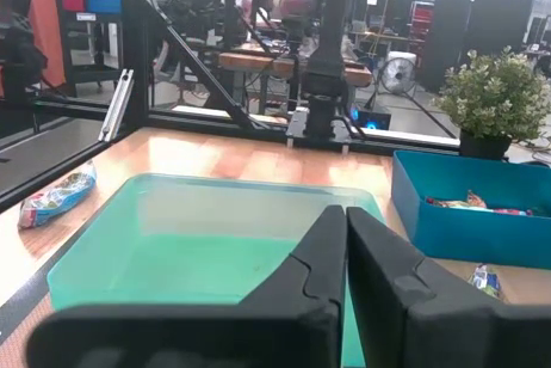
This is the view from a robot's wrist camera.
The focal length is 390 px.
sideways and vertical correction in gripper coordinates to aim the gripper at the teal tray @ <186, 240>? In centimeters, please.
It's 14.8 cm to the left and 17.0 cm down in the gripper's frame.
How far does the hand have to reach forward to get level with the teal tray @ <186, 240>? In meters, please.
About 0.270 m, forward only.
